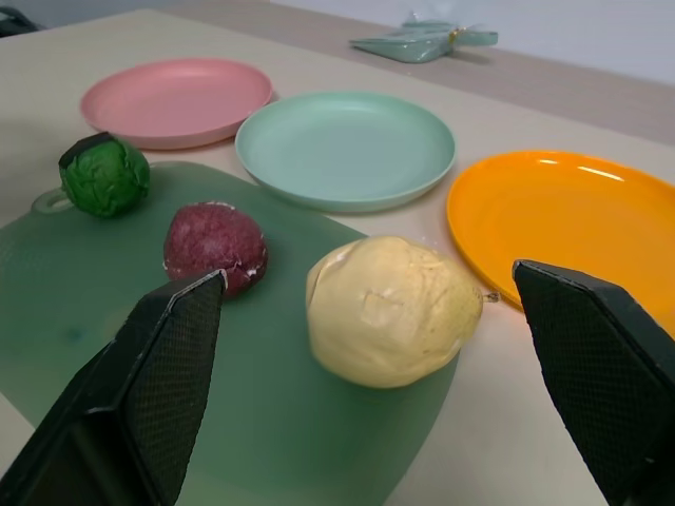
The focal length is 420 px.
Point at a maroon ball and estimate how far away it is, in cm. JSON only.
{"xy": [212, 236], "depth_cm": 22.9}
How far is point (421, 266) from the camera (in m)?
0.189
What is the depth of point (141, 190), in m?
0.312
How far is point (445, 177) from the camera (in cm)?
36.3
